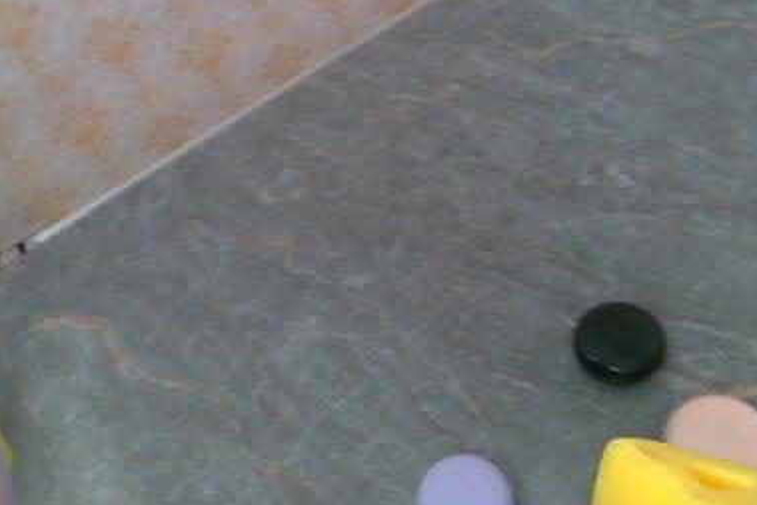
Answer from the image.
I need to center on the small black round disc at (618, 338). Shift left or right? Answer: I'm going with right.
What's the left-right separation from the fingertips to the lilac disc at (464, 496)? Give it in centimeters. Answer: 8.9 centimeters right, approximately.
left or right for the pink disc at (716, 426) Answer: Right!
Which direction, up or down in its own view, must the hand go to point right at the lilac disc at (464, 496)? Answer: Shift down.
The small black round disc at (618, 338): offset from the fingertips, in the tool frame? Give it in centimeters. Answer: Move the gripper 18.0 centimeters right, 19.4 centimeters down and 28.0 centimeters forward.
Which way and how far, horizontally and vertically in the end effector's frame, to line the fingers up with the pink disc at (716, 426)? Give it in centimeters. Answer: The sideways and vertical offset from the gripper's axis to the pink disc at (716, 426) is 20.7 centimeters right and 20.1 centimeters down.
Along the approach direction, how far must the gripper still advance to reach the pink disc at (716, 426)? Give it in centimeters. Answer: About 22.0 centimeters along the axis.
